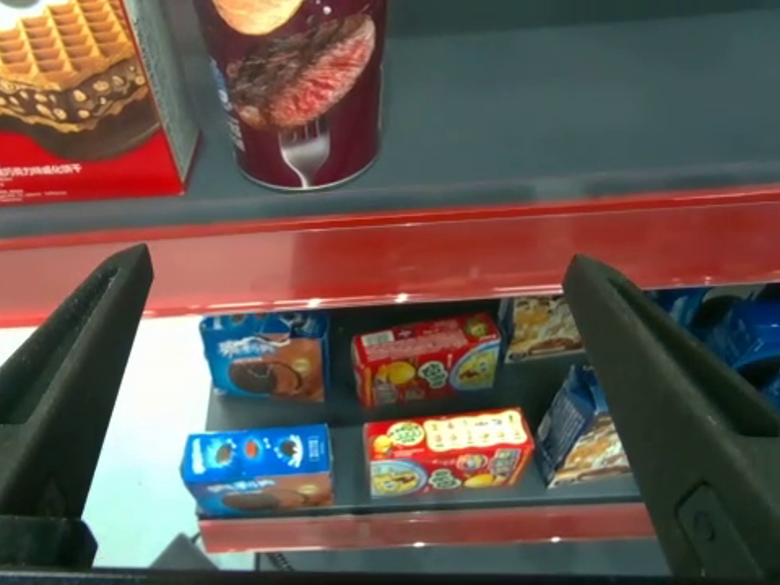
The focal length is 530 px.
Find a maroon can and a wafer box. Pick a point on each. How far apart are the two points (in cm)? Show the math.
Maroon can: pixel (294, 49), depth ~ 17.8 cm
Wafer box: pixel (34, 82), depth ~ 18.6 cm
Gap across the image ~ 9.2 cm
Depth gap = 18.6 - 17.8 = 0.8 cm
Total distance = sqrt(gap across the image**2 + depth gap**2) = sqrt(9.2**2 + 0.8**2) = 9.2 cm
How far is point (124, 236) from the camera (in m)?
0.217
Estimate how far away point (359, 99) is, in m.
0.200
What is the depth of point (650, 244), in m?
0.222
